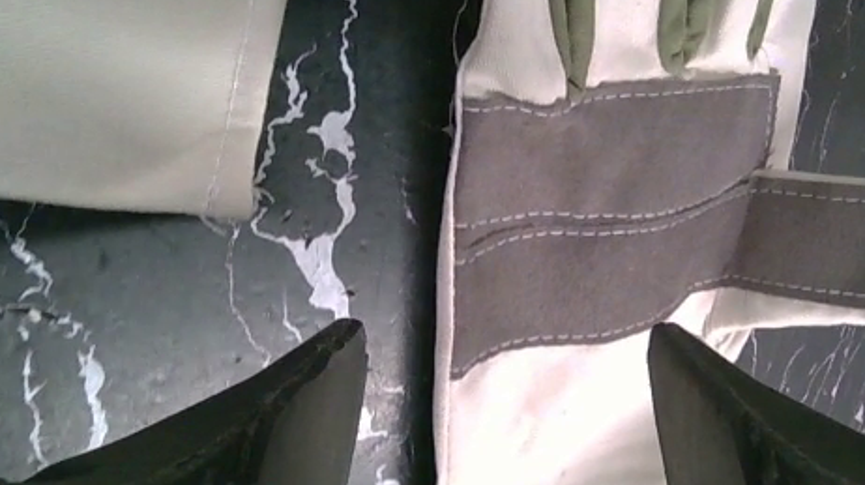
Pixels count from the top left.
Hooking the grey strip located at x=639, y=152 and towing it rightward across the picture would take it which way, toward the centre or away from the centre? away from the centre
Splitting the photo down the middle, which half would be wrong to throw away if the glove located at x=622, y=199 is needed, left or right? right
